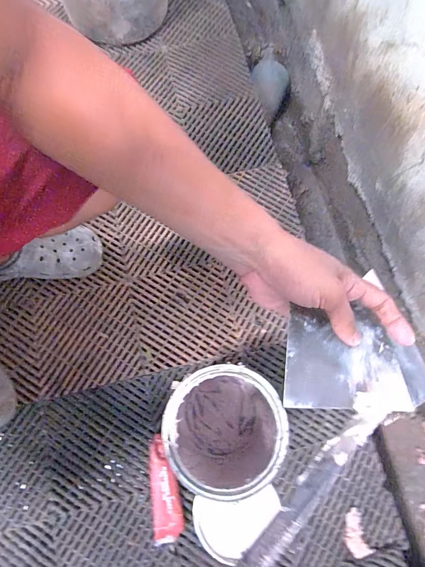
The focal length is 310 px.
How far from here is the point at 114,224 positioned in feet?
2.270

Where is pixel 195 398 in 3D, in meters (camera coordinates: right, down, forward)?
(-0.034, 0.228, 0.614)

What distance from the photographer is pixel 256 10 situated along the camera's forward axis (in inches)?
43.56

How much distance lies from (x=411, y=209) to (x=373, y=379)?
454 millimetres

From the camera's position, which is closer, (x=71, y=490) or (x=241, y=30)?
(x=71, y=490)

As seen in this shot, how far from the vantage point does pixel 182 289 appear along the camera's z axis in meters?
0.661

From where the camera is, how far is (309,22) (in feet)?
2.618

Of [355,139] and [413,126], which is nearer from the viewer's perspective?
[413,126]

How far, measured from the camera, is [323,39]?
75.8 centimetres

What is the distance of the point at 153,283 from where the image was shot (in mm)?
664

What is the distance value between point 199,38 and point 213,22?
5.7 cm

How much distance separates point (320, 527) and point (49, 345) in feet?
2.015

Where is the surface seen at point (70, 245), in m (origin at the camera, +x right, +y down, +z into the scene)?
(-0.287, -0.078, 0.628)

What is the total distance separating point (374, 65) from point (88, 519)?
1.000 metres

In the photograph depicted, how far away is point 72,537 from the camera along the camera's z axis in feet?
1.783

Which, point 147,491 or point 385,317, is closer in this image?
point 385,317

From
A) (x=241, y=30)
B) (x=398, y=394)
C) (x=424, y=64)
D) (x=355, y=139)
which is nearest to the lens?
(x=398, y=394)

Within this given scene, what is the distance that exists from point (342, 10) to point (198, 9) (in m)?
0.400

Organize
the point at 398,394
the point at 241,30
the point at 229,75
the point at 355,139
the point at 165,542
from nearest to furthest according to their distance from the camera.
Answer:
the point at 398,394 → the point at 165,542 → the point at 355,139 → the point at 229,75 → the point at 241,30

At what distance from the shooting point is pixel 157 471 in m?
0.549

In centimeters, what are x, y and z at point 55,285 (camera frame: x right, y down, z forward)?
(-33.2, 0.3, 65.5)

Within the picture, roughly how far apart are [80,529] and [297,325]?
0.569 metres

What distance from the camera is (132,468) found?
1.905ft
